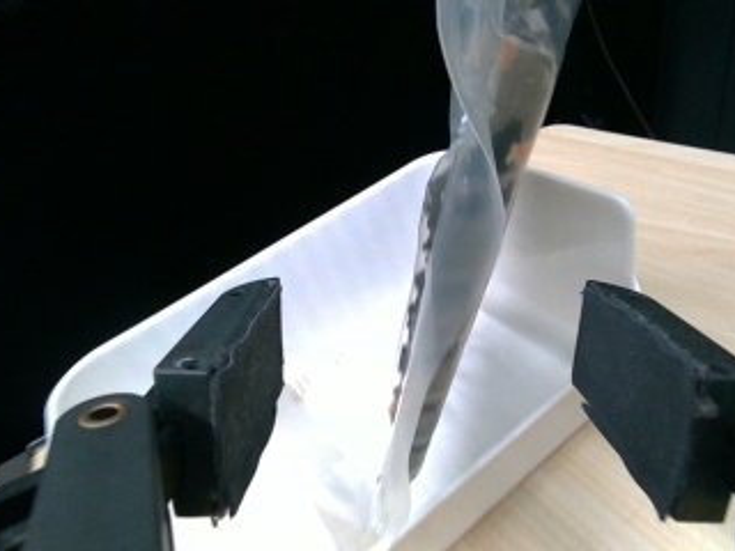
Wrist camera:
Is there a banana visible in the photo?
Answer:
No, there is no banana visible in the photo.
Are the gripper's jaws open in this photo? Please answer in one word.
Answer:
Yes
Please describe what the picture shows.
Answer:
The picture shows a twisted, translucent plastic item with dark and orange markings hanging between two black gripper jaws, with a white container on a light wooden surface behind it.
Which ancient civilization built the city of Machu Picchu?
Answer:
The Inca civilization
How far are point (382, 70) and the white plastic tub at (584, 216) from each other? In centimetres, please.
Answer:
83 cm
